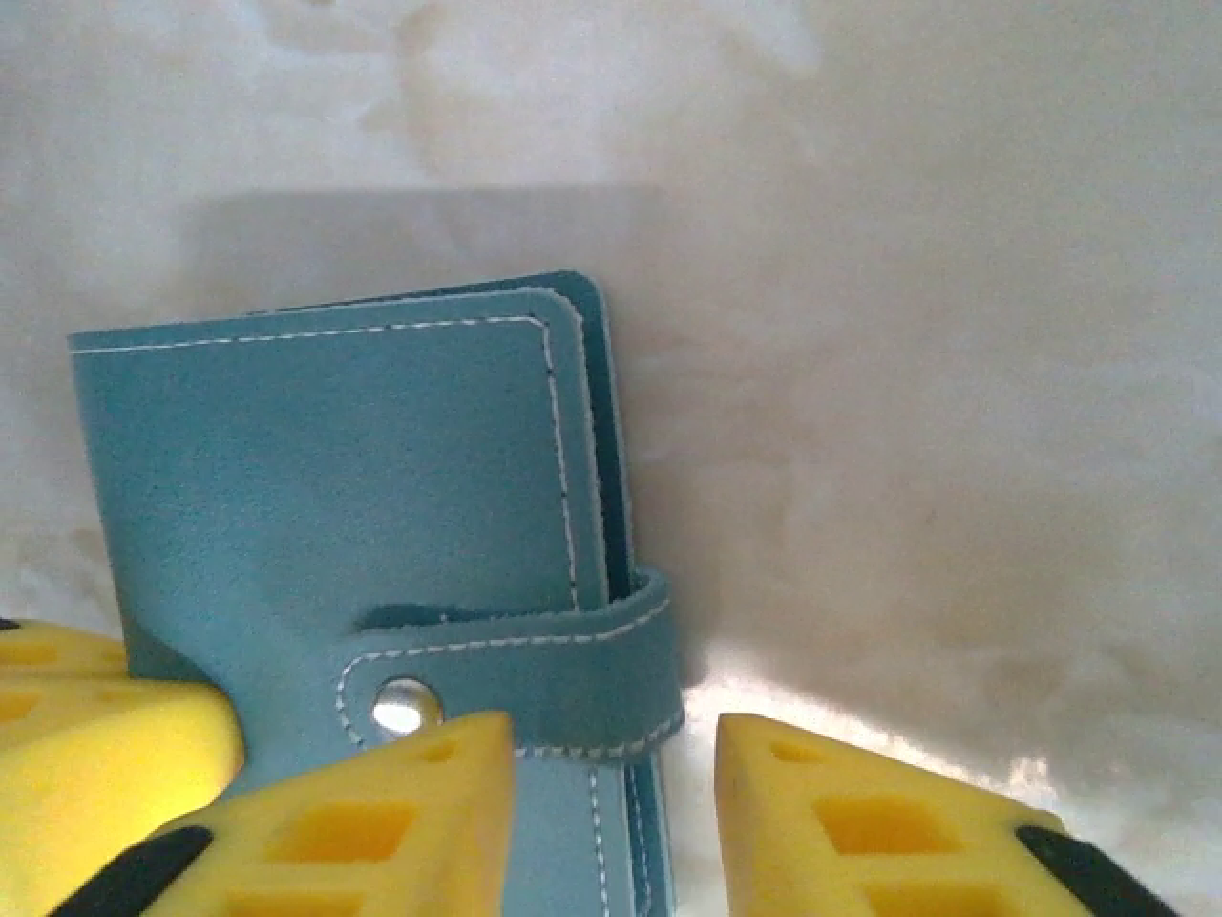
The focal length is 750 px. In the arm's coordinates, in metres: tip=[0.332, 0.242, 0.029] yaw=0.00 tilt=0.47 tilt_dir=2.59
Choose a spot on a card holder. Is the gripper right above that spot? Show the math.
Card holder: pixel (363, 495)
Going straight down, the gripper lands at: (621, 743)
Gap right in the image ≈ -0.034 m
Gap up in the image ≈ 0.030 m
Image right, in the arm's axes = (cos(yaw), sin(yaw)) = (cos(0.00), sin(0.00)) = (1.000, 0.000)
Image up, in the arm's axes = (-sin(yaw), cos(yaw)) = (0.000, 1.000)
Move = gap right × image right + gap up × image up = -0.034 × (1.000, 0.000) + 0.030 × (0.000, 1.000) = (-0.034, 0.030) m
Goal = tip + move = (0.332, 0.242) + (-0.034, 0.030) = (0.298, 0.272) m
Length of the move = √((-0.034)² + 0.030²) = 0.045 m
Lined up (within 0.02 m)? 0.045 ≥ 0.02, so no
